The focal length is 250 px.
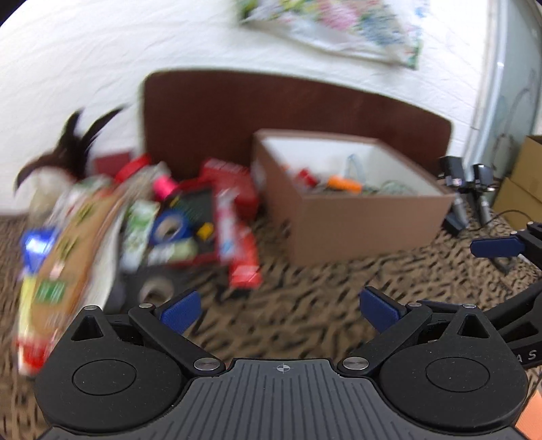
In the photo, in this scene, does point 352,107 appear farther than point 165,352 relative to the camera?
Yes

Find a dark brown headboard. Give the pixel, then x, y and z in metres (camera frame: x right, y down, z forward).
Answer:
(271, 105), at (-0.018, -0.246, 0.456)

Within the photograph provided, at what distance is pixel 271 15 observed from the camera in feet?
1.051

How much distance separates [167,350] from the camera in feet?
0.208

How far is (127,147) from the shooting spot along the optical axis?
1.357ft

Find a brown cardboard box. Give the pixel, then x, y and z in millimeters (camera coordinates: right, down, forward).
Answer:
[366,223], at (117, -9, 333)

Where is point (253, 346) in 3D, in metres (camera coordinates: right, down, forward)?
(-0.028, 0.121, 0.245)

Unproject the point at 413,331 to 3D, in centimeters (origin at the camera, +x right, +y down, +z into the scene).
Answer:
(4.5, 3.5, 7.3)

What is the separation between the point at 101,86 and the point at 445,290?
704mm

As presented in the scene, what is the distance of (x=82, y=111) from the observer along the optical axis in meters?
0.333

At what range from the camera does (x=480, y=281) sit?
14.23 inches

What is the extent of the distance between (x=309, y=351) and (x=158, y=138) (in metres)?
0.436

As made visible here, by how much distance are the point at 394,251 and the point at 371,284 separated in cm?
10.4

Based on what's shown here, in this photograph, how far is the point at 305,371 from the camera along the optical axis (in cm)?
5.8

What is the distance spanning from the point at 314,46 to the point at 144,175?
410 mm

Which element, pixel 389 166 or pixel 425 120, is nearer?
pixel 389 166

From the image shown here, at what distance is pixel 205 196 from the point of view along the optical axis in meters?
0.354

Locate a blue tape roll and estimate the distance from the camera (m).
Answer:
(169, 228), 0.312 m

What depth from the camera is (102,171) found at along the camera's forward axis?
38.6cm

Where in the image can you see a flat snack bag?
(58, 264)

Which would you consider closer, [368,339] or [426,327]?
[426,327]
